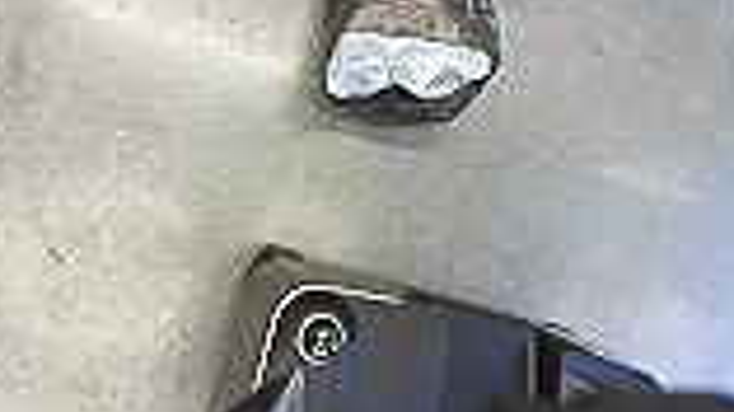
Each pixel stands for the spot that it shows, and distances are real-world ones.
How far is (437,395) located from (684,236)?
1.08 meters

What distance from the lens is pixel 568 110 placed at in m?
1.06

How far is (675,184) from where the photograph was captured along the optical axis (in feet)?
4.00

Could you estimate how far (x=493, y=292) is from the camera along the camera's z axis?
0.95 metres

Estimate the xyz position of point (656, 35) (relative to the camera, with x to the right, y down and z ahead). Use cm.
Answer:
(82.1, -48.5, 121.0)

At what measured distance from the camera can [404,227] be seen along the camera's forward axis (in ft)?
2.82

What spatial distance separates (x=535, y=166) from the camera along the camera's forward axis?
101.2cm

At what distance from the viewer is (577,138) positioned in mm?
1071

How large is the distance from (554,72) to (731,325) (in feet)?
3.19

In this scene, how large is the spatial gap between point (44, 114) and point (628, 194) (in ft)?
4.26

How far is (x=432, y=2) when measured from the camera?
2.019ft

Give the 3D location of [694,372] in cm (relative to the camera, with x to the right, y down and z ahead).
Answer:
(92.7, 47.1, 122.2)

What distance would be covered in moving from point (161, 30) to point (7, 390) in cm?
61.2

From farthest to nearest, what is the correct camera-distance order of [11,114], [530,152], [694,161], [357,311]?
[694,161] > [530,152] > [11,114] > [357,311]

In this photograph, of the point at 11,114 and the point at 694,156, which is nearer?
the point at 11,114

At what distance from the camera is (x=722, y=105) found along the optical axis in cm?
132.1

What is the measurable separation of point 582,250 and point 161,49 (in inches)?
40.32

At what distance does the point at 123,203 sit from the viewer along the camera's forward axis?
2.234ft

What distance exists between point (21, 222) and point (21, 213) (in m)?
0.01

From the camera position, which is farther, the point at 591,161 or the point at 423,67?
the point at 591,161

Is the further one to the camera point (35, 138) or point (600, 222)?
point (600, 222)

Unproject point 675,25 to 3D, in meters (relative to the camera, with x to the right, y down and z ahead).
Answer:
(0.900, -0.527, 1.246)

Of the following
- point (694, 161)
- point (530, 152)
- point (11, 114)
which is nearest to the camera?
point (11, 114)
